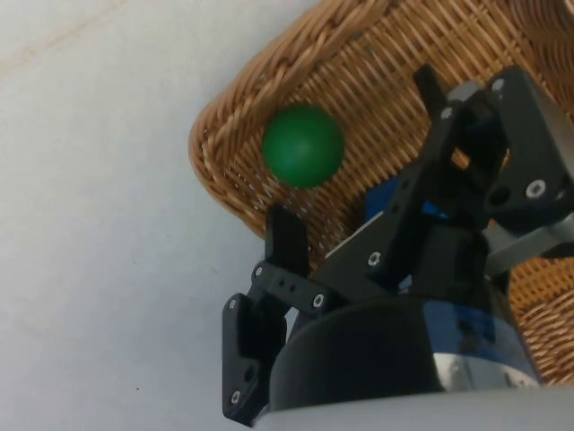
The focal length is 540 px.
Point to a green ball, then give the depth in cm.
(304,146), 27.8 centimeters
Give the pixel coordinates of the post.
Not in the image.
